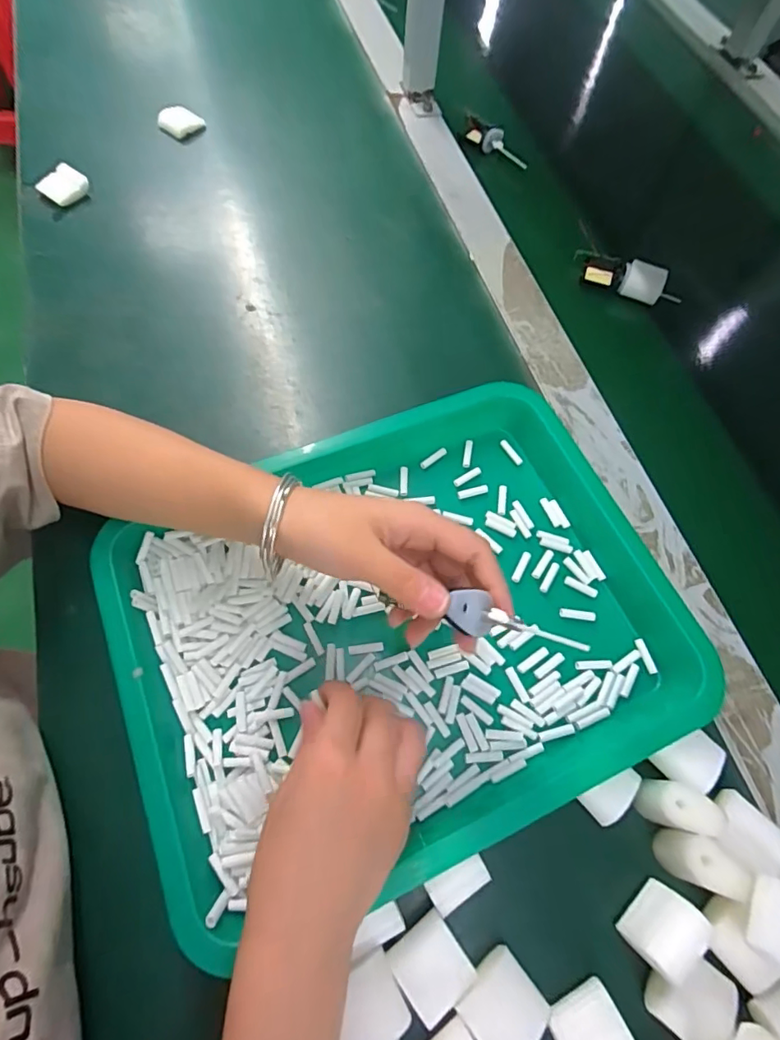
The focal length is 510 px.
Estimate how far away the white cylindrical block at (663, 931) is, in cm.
26.4
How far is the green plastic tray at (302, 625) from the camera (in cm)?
32.4
